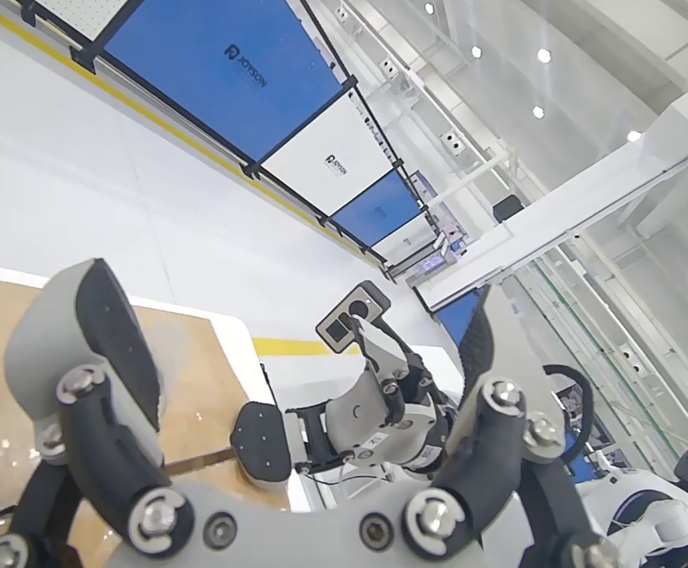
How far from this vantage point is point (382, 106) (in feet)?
26.033

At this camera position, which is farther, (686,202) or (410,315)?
(686,202)

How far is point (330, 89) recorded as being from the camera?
275.3cm

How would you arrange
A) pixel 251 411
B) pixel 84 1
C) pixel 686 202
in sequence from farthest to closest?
1. pixel 686 202
2. pixel 84 1
3. pixel 251 411

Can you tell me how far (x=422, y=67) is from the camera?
8.390 metres

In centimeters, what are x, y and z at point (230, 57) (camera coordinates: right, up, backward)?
(-70.6, 142.7, -217.8)

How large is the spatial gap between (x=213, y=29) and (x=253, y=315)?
5.485 feet

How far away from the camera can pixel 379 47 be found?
768.0 cm

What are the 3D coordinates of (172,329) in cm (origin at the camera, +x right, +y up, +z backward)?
(-13.2, -3.5, -27.3)

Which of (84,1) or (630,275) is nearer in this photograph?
(84,1)

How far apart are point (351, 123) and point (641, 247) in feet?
25.889

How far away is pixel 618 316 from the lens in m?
8.169

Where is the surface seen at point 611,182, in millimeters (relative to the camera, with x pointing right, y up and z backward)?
(4343, 1659, -6309)

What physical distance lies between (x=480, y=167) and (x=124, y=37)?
7472mm

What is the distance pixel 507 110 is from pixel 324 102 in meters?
7.295

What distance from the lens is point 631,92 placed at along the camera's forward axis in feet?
23.455

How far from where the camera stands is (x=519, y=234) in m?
6.733

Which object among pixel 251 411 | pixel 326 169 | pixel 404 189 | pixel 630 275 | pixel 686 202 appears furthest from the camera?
pixel 630 275

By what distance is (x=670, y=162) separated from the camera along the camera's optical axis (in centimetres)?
598.4

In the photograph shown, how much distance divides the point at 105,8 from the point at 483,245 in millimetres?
6466

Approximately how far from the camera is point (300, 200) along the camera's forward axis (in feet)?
12.464

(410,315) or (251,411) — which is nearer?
(251,411)

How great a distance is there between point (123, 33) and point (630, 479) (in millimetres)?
3115
